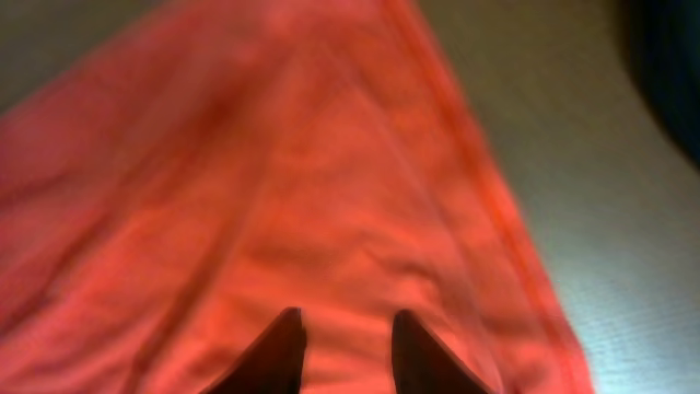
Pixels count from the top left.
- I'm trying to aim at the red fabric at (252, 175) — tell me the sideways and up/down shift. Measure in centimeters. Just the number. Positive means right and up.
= -5.2, 0.2
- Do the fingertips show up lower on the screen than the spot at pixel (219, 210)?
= yes
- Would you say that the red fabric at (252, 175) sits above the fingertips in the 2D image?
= yes
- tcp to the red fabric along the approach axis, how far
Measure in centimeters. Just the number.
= 10.7
